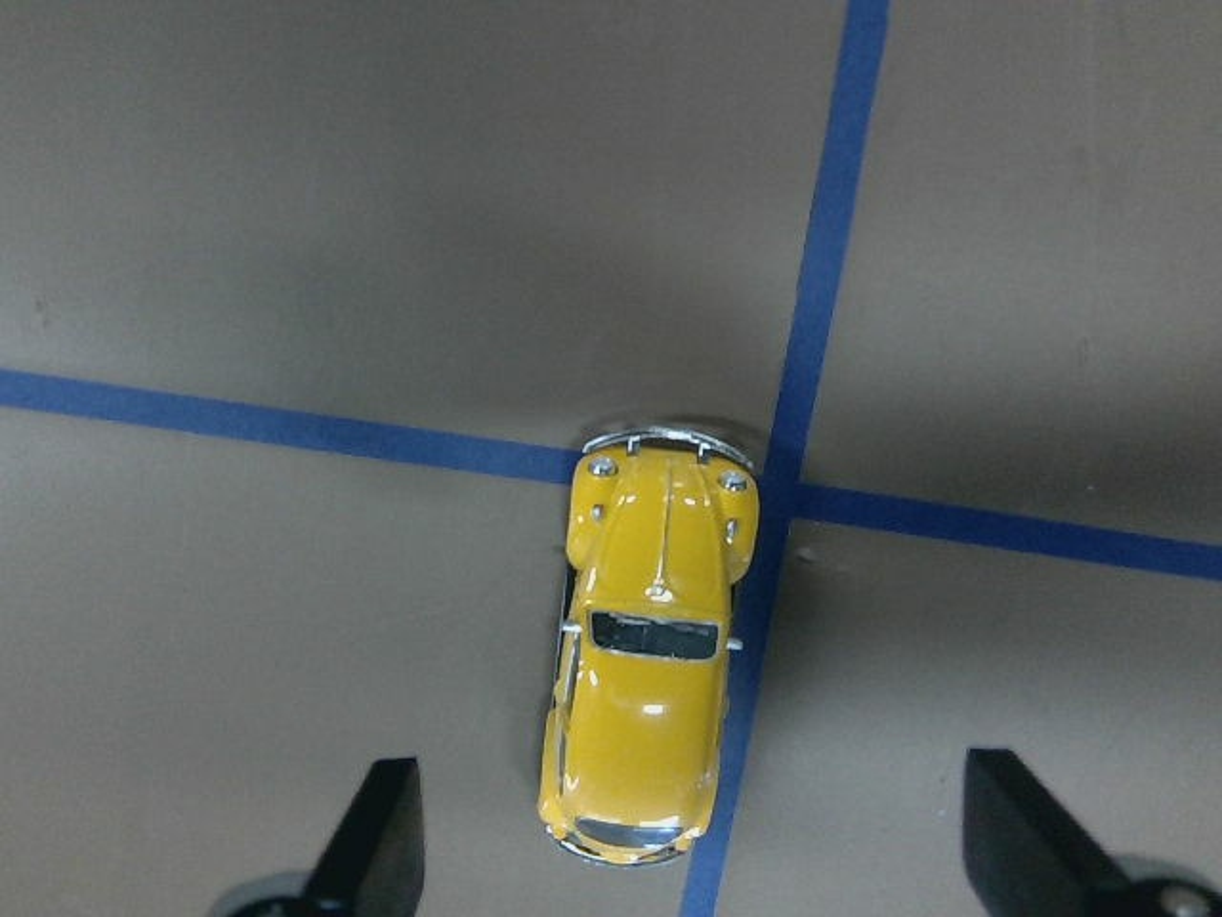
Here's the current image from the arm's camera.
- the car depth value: 8.4 in.
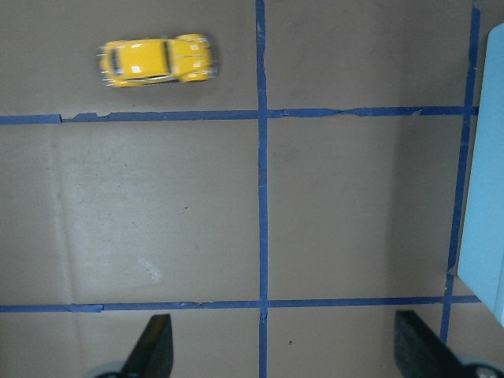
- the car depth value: 15.3 in.
